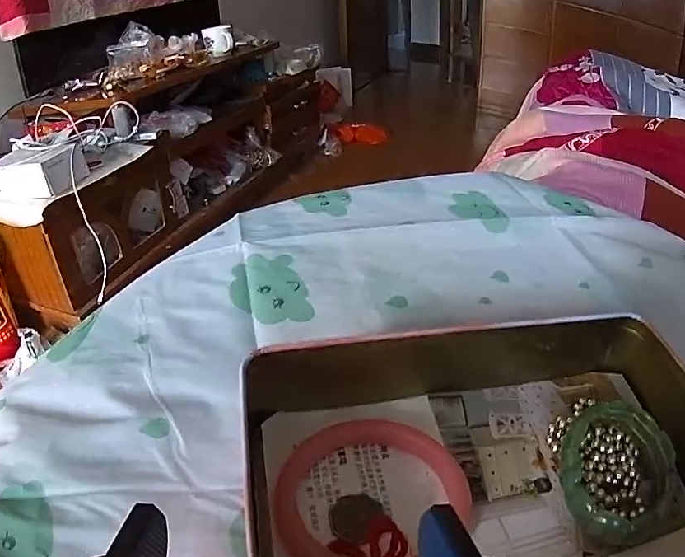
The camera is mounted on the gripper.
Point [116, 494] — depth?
It's 176 mm away.

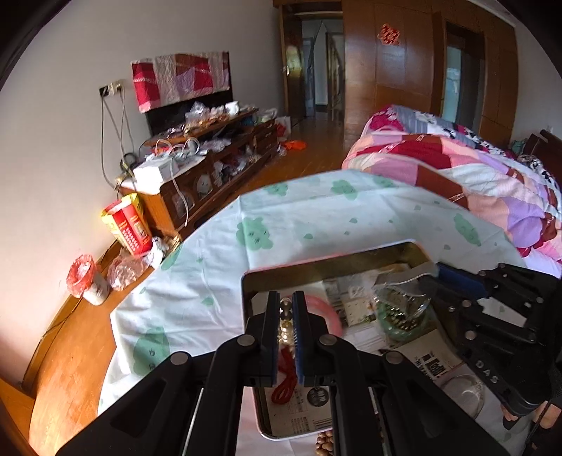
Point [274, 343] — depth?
It's 80 mm away.

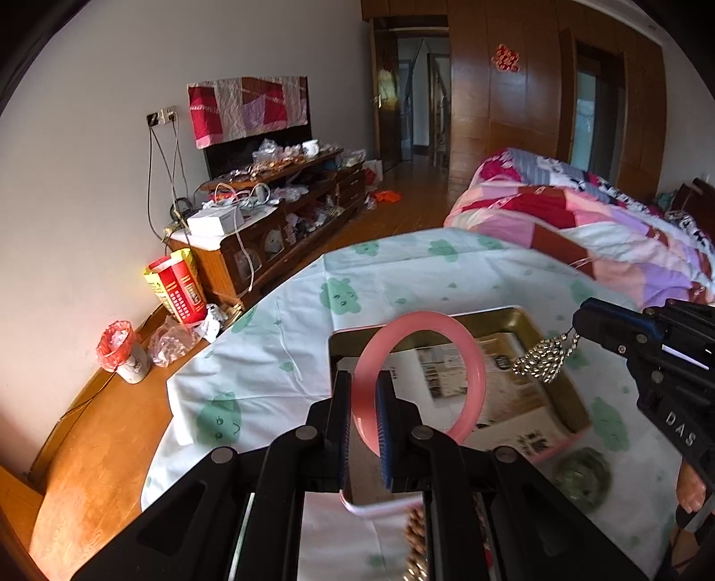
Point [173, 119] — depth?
It's 868 mm away.

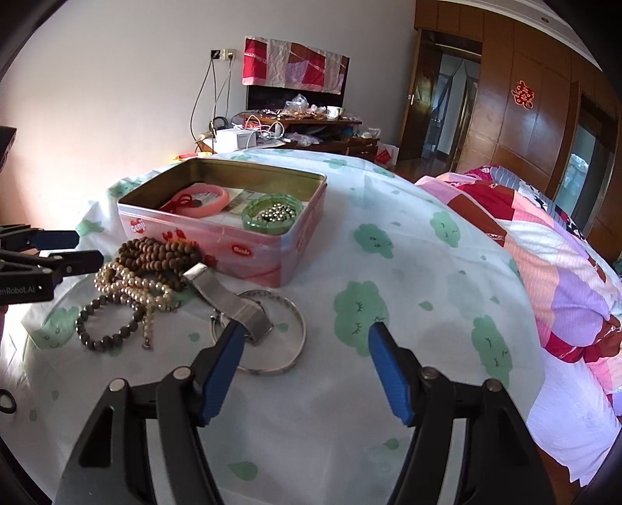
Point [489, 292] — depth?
It's 190 mm away.

